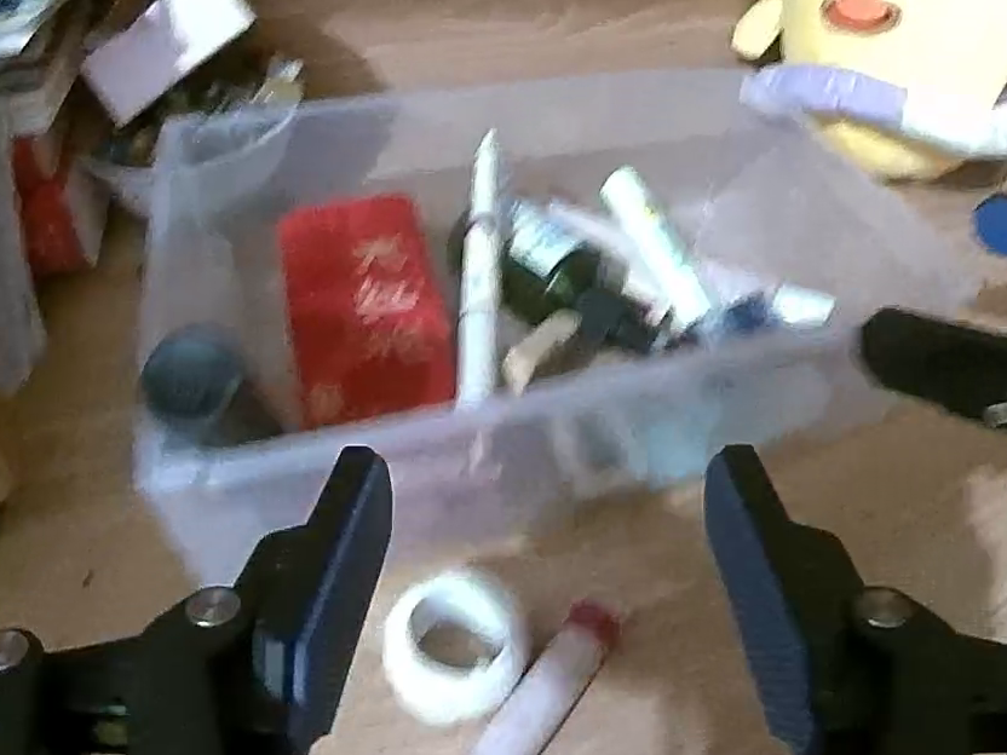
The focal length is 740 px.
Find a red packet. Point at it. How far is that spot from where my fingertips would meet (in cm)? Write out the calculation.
Where the fingertips would meet: pixel (548, 469), depth ≈ 13.1 cm
Red packet: pixel (372, 327), depth ≈ 24.6 cm
Forward = object depth - fingertip depth = 24.6 - 13.1 = 11.5 cm
Right of the fingertips ≈ -6.0 cm
Down from the fingertips ≈ -1.7 cm
Total distance = √(forward² + right² + down²) = √(11.5² + (-6.0)² + (-1.7)²) = 13.1 cm
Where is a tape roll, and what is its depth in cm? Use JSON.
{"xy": [439, 692], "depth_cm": 16.4}
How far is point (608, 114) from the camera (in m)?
0.321
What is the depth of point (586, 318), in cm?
26.3
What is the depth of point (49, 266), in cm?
27.1
